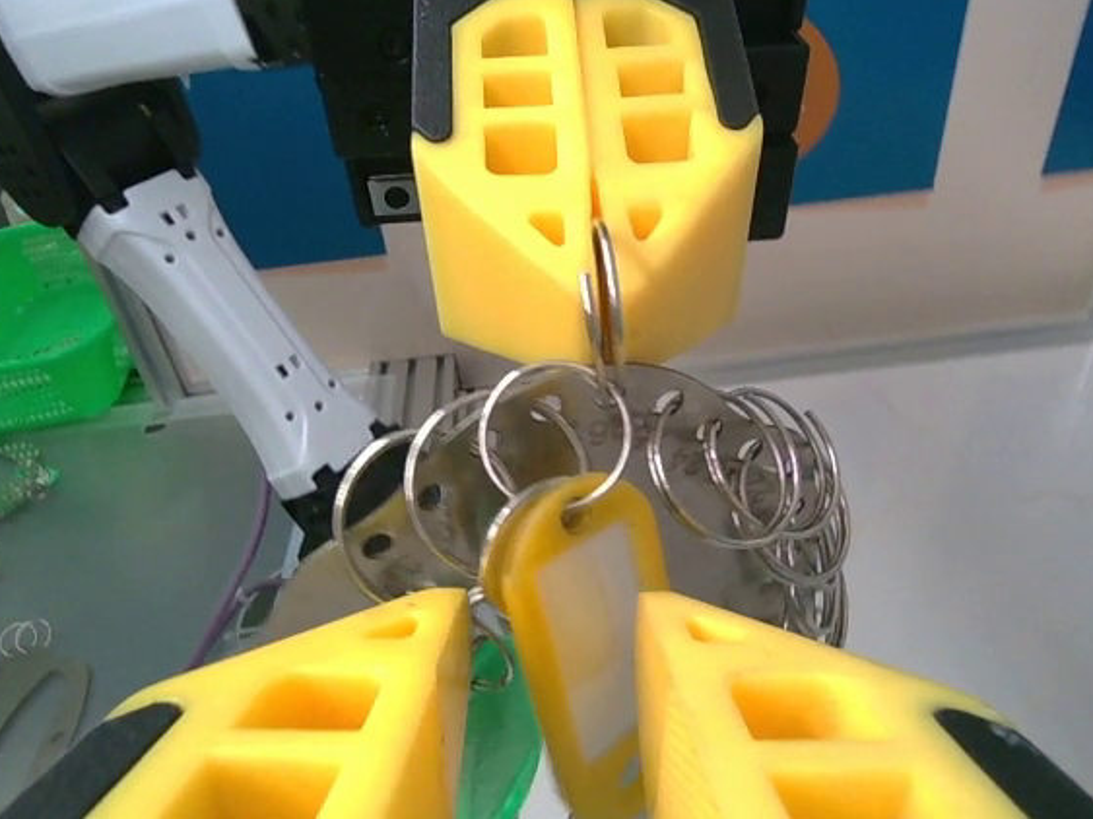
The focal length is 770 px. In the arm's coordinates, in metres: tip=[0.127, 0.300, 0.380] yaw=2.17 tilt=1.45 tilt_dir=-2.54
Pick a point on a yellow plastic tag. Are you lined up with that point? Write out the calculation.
Yellow plastic tag: pixel (585, 647)
Where the gripper would land, going straight down: (552, 625)
Offset right in the image: about 0.004 m
Offset up in the image: about -0.005 m
Image right, in the arm's axes = (cos(yaw), sin(yaw)) = (cos(2.17), sin(2.17)) = (-0.564, 0.826)
Image up, in the arm's axes = (-sin(yaw), cos(yaw)) = (-0.826, -0.564)
Move = offset right * image right + offset up * image up = 0.004 * (-0.564, 0.826) + (-0.005) * (-0.826, -0.564) = (0.002, 0.006) m
Target = tip + move = (0.127, 0.300) + (0.002, 0.006) = (0.129, 0.306) m
Distance to move = sqrt(0.002^2 + 0.006^2) = 0.006 m
Lined up (within 0.02 m)? 0.006 < 0.02, so yes
